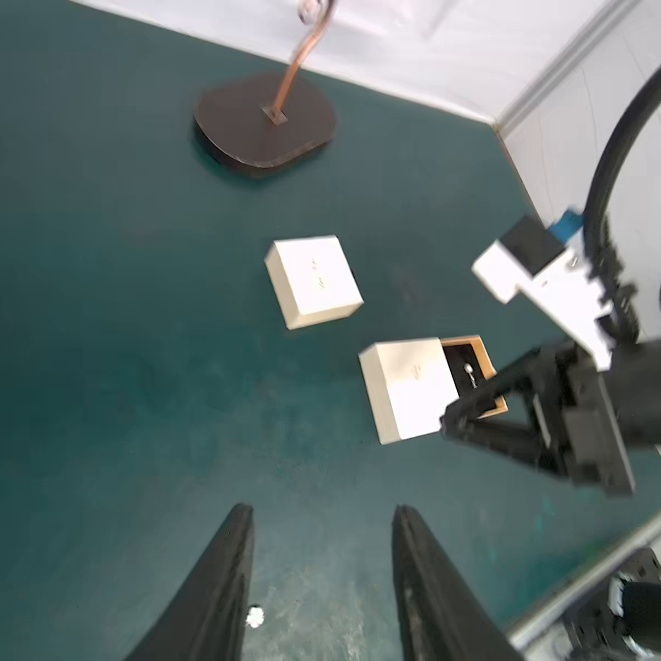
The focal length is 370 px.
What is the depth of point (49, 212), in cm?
32.4
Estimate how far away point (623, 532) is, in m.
0.479
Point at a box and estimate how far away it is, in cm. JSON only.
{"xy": [309, 271], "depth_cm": 38.0}
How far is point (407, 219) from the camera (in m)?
0.537
